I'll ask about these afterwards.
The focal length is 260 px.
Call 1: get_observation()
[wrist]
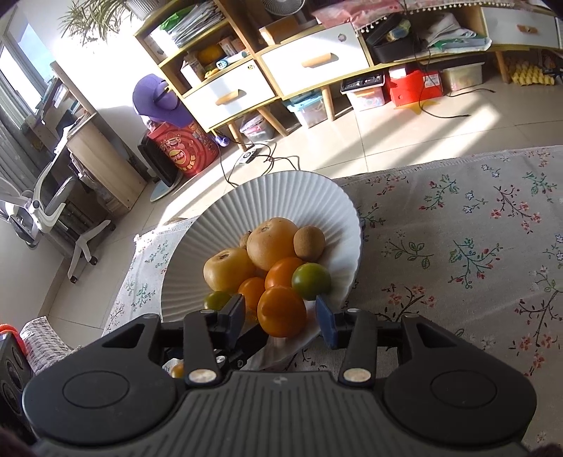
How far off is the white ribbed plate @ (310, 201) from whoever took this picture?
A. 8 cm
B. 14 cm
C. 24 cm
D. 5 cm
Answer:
C. 24 cm
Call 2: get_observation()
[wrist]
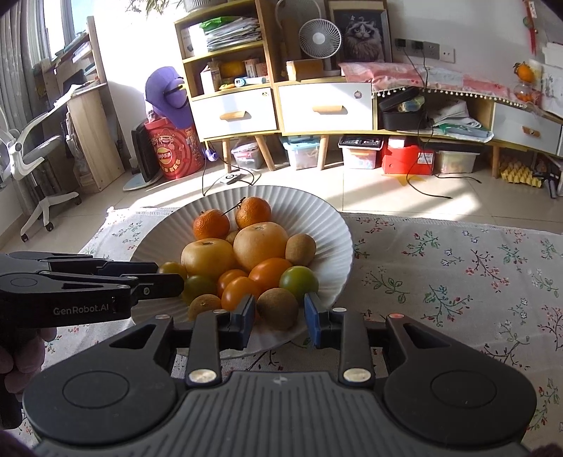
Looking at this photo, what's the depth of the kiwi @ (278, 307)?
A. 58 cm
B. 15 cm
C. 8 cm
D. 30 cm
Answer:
B. 15 cm
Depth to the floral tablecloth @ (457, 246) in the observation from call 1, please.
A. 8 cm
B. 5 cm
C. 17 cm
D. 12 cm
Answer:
C. 17 cm
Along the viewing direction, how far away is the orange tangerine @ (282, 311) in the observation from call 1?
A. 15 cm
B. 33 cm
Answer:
A. 15 cm
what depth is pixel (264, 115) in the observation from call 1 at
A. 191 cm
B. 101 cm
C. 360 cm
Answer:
B. 101 cm
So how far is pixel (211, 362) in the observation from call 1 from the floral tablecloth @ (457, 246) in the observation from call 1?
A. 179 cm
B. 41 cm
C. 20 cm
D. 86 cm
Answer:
C. 20 cm
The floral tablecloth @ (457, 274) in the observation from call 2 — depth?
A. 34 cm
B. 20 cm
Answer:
B. 20 cm
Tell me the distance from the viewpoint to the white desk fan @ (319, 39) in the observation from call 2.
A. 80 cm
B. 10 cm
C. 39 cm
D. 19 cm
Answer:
A. 80 cm
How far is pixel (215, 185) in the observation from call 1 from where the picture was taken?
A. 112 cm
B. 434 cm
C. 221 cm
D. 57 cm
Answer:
A. 112 cm
